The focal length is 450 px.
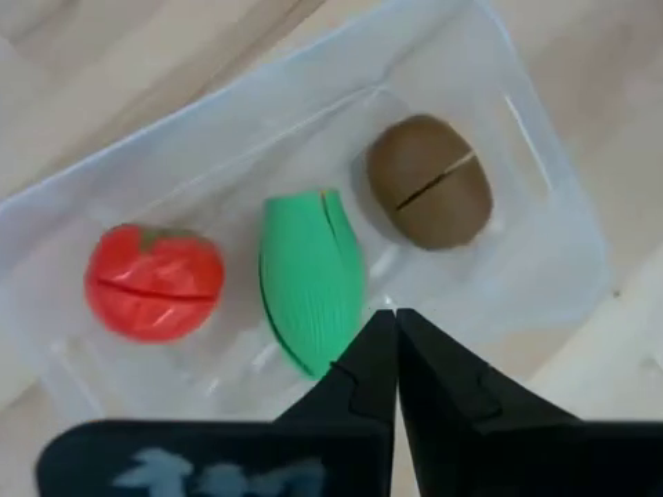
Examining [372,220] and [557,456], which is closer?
[557,456]

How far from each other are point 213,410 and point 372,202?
5.30 inches

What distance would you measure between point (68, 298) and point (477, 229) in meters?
0.19

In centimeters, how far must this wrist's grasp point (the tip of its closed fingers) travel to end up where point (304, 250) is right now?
8.1

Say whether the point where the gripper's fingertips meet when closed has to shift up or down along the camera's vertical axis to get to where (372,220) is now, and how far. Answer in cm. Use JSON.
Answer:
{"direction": "up", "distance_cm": 3.4}

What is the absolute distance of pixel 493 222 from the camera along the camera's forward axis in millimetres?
246

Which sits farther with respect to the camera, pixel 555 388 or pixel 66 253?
pixel 555 388

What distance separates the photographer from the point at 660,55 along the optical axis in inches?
10.06

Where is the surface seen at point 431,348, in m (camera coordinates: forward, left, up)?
(0.080, -0.018, -0.018)

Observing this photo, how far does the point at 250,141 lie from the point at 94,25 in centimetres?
8.6

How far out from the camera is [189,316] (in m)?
0.18

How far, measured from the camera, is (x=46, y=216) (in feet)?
0.69

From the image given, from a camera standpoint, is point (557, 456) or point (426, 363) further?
point (426, 363)

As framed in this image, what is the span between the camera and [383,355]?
0.08m

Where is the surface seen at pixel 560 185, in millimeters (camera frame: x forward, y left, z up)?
(251, -132, 36)

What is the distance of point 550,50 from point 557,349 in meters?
0.17

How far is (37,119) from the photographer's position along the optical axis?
0.680ft

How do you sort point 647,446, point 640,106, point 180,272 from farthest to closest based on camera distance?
1. point 640,106
2. point 180,272
3. point 647,446

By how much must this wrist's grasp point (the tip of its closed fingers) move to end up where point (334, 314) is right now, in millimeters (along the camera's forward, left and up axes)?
(81, 14, -9)

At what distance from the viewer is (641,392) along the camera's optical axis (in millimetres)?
269

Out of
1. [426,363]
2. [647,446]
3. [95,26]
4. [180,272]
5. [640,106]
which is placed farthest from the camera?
[640,106]

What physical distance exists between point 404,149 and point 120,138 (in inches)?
5.22

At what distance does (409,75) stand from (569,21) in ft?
0.34

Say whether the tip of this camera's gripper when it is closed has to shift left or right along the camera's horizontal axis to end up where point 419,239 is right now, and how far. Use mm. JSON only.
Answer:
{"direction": "right", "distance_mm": 25}

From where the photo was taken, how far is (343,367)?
2.85 inches

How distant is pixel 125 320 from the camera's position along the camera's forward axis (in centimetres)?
17.4

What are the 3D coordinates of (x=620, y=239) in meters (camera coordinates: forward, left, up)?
(0.260, -0.175, 0.005)
